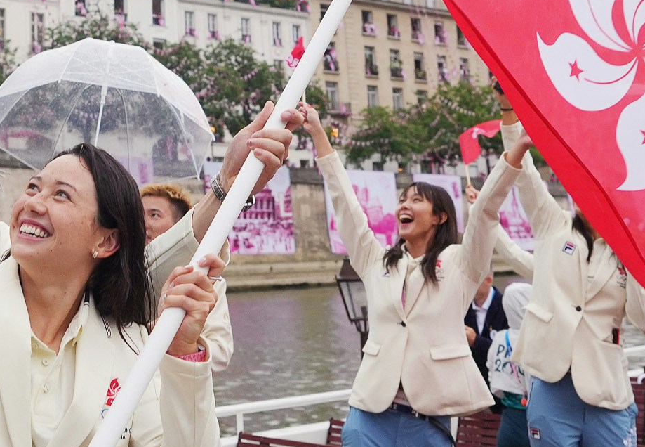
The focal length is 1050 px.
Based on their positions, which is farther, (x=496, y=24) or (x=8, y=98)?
(x=8, y=98)

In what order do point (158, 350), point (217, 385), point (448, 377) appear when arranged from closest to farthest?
point (158, 350) → point (448, 377) → point (217, 385)

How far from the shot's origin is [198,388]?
7.66 feet

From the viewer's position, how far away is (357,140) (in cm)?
5211

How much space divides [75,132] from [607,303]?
285cm

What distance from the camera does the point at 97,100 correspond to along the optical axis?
524 centimetres

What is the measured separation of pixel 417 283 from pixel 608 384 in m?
1.06

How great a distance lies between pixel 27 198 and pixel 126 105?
2.81m

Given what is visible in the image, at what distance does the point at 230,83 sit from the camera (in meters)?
46.0

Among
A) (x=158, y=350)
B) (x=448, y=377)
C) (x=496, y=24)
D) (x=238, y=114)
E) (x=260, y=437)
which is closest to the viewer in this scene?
(x=158, y=350)

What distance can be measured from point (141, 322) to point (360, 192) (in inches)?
1296

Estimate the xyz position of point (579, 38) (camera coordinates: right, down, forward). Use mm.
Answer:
(804, -579, 3252)

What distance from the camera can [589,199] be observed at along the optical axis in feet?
10.4

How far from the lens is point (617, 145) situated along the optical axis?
3158mm

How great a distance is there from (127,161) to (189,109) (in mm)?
415

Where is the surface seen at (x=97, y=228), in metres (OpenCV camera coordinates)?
(-0.56, 0.01, 2.60)

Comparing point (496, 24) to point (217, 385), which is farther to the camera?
point (217, 385)

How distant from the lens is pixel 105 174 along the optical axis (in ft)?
8.64

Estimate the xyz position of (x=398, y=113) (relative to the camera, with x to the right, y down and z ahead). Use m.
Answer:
(4.06, -5.89, 55.75)

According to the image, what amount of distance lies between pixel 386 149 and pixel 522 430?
45.0 m

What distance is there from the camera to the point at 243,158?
2.95m

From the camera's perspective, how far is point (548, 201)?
551 cm

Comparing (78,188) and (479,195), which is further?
(479,195)
